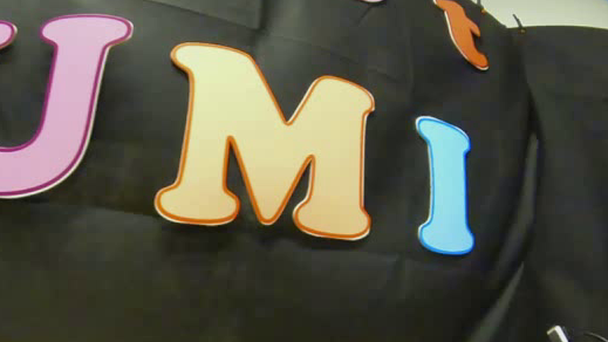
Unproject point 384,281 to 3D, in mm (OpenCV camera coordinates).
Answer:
(167, 227, 695)

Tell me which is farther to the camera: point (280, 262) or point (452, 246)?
point (452, 246)

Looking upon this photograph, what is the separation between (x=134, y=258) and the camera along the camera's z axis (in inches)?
19.01

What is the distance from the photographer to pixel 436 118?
79.2 cm

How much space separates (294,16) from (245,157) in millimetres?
334

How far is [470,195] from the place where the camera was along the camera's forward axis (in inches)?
32.50

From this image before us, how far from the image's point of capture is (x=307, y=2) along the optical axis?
2.232ft

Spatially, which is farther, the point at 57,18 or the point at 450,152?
the point at 450,152

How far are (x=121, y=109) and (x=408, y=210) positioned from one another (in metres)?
0.55

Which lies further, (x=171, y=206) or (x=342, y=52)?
(x=342, y=52)

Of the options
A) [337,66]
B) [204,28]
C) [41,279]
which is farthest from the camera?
[337,66]

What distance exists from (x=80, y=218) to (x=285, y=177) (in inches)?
12.61

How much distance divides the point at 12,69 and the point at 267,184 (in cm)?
43.2

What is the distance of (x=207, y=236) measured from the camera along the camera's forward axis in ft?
1.76

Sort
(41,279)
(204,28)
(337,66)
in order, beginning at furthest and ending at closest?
(337,66), (204,28), (41,279)

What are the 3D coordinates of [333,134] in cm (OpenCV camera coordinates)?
(5.3, -7.3, 65.2)

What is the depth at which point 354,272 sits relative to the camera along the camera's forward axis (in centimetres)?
66.1

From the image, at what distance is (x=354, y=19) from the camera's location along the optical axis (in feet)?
2.39

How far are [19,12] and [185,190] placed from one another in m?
0.42

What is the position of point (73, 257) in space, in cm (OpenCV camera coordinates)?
(-32.2, 12.9, 44.0)

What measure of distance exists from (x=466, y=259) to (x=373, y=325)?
1.001 feet

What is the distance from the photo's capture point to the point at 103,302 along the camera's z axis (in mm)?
457

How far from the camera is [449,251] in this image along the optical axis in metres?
0.78
